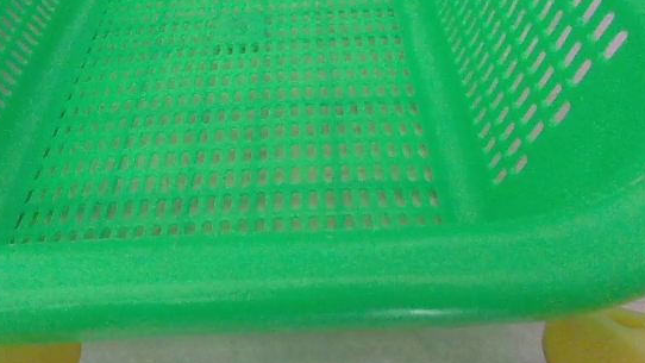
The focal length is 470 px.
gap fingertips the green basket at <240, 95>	14.8cm
